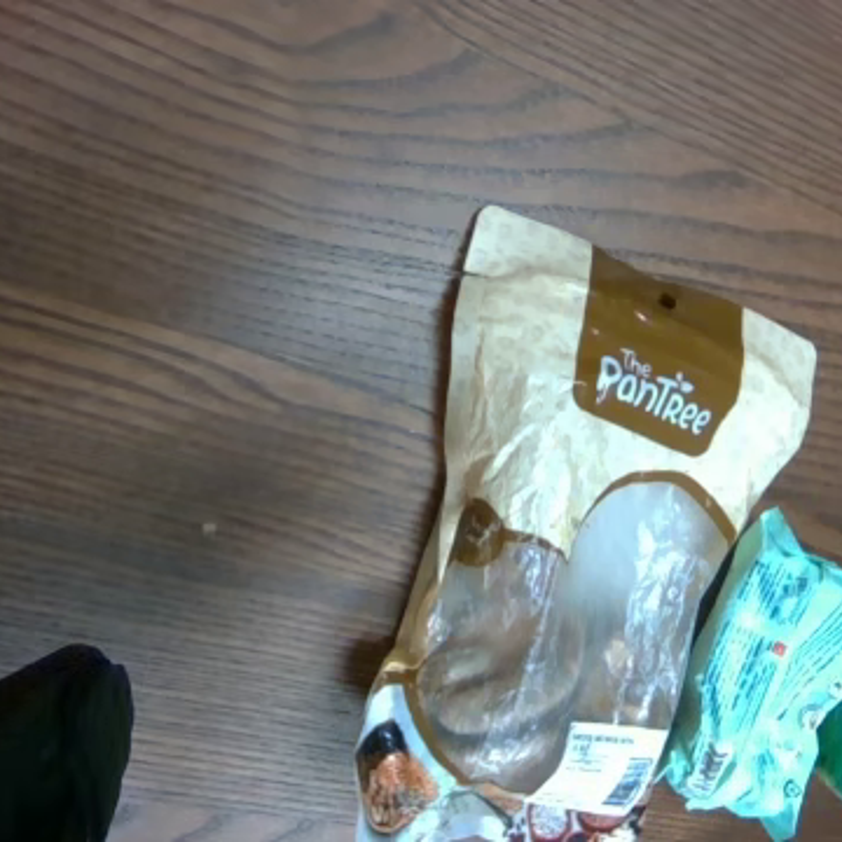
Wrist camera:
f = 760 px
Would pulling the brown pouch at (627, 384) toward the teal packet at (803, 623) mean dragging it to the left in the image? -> no
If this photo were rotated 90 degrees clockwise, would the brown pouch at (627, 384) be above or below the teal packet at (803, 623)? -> above
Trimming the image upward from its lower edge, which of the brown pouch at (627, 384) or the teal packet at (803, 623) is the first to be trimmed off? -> the teal packet
